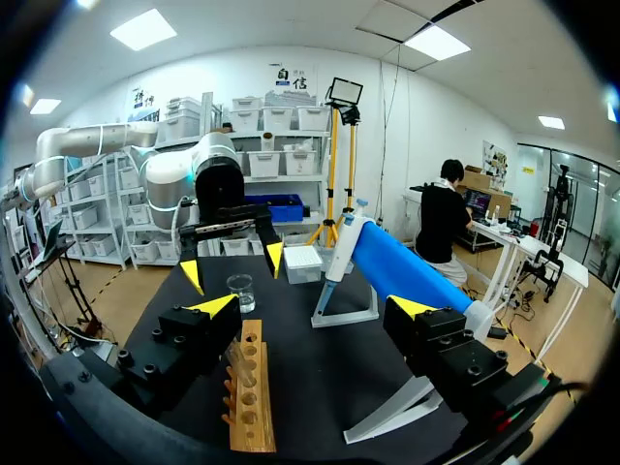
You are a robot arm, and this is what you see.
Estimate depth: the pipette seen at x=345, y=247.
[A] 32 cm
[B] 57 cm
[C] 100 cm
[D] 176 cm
A
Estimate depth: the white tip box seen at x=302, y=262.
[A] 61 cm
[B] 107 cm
A
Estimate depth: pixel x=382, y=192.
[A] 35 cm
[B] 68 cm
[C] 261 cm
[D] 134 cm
C
